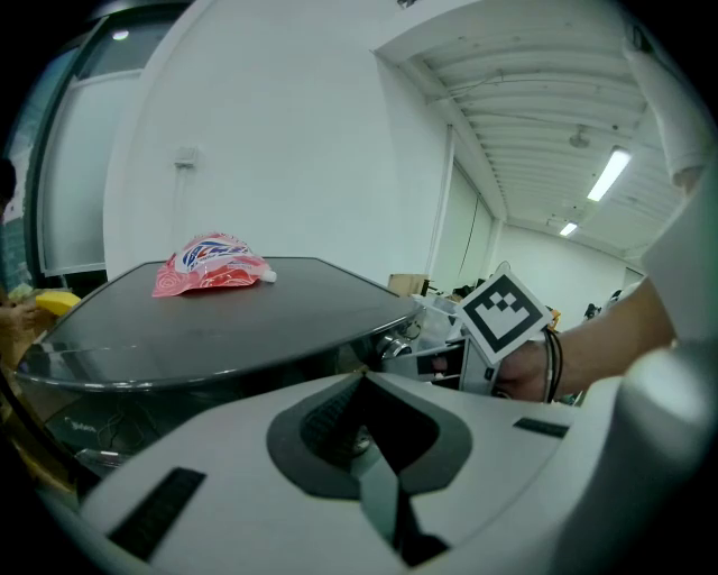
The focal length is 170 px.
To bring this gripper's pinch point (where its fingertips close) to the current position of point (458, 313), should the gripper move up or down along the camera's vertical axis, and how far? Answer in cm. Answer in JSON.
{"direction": "up", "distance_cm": 3.0}

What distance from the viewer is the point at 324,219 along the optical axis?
882mm

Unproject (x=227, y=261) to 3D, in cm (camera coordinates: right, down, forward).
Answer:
(-24.6, -5.2, 26.4)

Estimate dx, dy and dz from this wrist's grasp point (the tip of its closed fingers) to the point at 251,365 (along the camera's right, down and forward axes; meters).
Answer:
(-0.093, 0.007, 0.004)

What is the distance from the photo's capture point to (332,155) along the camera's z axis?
769mm

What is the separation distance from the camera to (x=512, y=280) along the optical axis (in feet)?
0.398

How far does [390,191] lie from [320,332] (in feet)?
4.004

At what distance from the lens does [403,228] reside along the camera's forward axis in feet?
4.322

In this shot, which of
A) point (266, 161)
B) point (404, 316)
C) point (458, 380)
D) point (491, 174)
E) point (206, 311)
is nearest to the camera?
point (458, 380)

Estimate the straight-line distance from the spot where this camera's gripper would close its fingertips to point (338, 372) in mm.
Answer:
82

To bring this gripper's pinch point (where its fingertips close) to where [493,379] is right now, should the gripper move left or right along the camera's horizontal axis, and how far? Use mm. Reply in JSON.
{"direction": "right", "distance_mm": 103}

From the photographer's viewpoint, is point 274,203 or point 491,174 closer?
point 274,203

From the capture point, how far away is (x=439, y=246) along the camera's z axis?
1901 mm

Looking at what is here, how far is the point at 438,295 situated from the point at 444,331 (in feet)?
1.857

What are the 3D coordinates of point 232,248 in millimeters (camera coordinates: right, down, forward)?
(-271, -86, 306)

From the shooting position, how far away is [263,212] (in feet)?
2.226

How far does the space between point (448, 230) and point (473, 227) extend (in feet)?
3.641

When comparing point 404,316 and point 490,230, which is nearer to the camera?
point 404,316

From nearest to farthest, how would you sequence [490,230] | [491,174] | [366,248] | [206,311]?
1. [206,311]
2. [366,248]
3. [491,174]
4. [490,230]

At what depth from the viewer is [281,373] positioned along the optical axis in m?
0.129

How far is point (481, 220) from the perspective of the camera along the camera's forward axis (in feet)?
9.082

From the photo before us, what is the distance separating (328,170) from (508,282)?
0.968 m

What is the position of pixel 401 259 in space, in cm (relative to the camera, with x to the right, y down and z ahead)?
(35.4, -25.2, 142.7)

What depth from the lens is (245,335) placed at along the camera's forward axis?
14.7 cm

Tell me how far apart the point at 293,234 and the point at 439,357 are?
2.779 feet

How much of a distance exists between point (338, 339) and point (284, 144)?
91.7 centimetres
